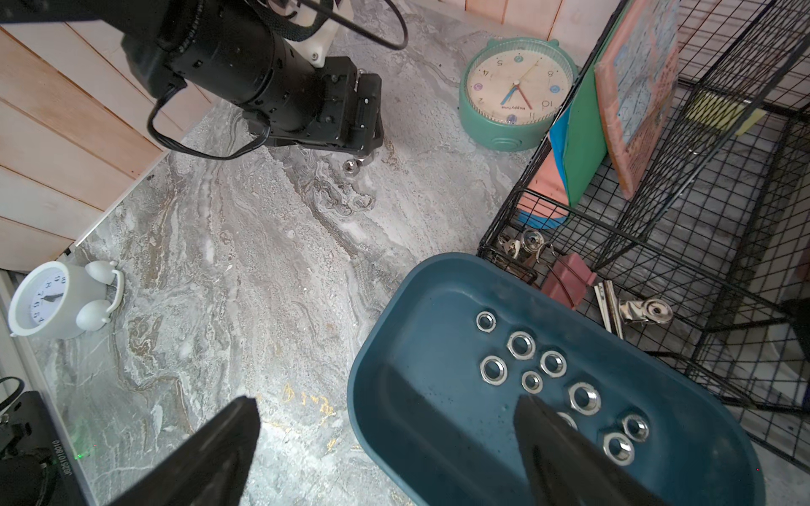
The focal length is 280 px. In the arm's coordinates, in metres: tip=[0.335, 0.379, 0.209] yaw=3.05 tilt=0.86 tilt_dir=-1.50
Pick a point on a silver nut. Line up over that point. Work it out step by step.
Silver nut: pixel (496, 373)
Going straight down, the gripper lands at: (428, 386)
Error right in the image ≈ 0.063 m
Error up in the image ≈ 0.011 m
Image right, in the arm's axes = (cos(yaw), sin(yaw)) = (cos(3.05), sin(3.05)) = (-0.996, 0.091)
Image up, in the arm's axes = (-sin(yaw), cos(yaw)) = (-0.091, -0.996)
Move = error right × image right + error up × image up = 0.063 × (-0.996, 0.091) + 0.011 × (-0.091, -0.996) = (-0.064, -0.005) m
Goal = tip + move = (0.335, 0.379) + (-0.064, -0.005) = (0.271, 0.374) m
Length of the move = √((-0.064)² + (-0.005)²) = 0.064 m
Lined up to begin with (within 0.02 m)? 0.064 ≥ 0.02, so no
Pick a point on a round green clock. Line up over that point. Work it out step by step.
Round green clock: pixel (519, 78)
Going straight down, the gripper lands at: (428, 386)
Error right in the image ≈ 0.120 m
Error up in the image ≈ 0.307 m
Image right, in the arm's axes = (cos(yaw), sin(yaw)) = (cos(3.05), sin(3.05)) = (-0.996, 0.091)
Image up, in the arm's axes = (-sin(yaw), cos(yaw)) = (-0.091, -0.996)
Move = error right × image right + error up × image up = 0.120 × (-0.996, 0.091) + 0.307 × (-0.091, -0.996) = (-0.147, -0.295) m
Goal = tip + move = (0.335, 0.379) + (-0.147, -0.295) = (0.188, 0.084) m
Length of the move = √((-0.147)² + (-0.295)²) = 0.330 m
Lined up to begin with (within 0.02 m)? 0.330 ≥ 0.02, so no
